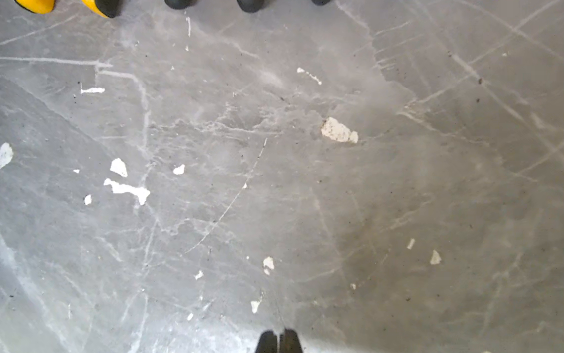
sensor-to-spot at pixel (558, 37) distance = 12.7 centimeters
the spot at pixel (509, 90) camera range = 12.9 centimeters
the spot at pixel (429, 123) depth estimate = 13.3 centimeters
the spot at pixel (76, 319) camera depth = 15.6 centimeters
